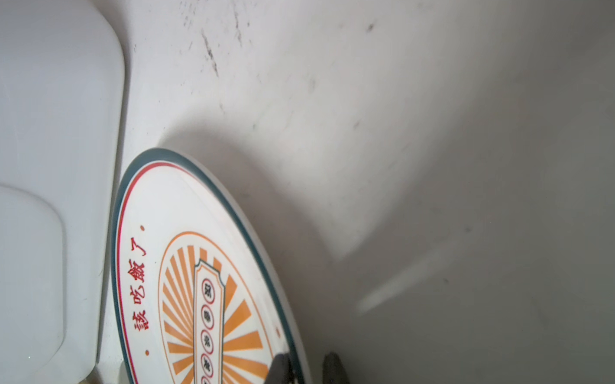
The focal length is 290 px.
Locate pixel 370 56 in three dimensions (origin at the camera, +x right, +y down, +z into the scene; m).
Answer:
(0.017, -0.033, 0.078)

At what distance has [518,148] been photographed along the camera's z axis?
5.9 cm

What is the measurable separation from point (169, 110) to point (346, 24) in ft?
0.360

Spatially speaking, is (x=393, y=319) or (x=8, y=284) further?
(x=8, y=284)

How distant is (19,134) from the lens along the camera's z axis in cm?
15.5

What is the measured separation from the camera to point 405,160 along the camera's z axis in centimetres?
7.4

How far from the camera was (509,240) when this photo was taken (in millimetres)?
61

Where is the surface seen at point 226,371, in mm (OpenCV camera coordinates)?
(-37, 76, 130)

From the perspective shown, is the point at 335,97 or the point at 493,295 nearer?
the point at 493,295

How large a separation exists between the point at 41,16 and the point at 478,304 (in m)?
0.214

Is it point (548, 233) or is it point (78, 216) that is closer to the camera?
point (548, 233)

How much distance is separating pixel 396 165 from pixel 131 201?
0.484 feet

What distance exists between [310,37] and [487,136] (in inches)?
2.24

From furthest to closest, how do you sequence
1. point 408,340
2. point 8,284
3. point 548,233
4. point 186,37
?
point 8,284
point 186,37
point 408,340
point 548,233

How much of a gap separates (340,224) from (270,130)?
0.136 feet

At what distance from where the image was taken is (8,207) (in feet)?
0.553

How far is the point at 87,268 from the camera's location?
0.774 feet

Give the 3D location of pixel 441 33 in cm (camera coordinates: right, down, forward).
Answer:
(3.0, -3.3, 6.6)

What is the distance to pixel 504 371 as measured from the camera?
0.210 ft

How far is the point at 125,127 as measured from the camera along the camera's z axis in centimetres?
19.6

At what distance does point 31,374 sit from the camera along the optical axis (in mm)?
257

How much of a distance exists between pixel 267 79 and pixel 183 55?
60 millimetres

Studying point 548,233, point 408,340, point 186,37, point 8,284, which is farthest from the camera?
point 8,284
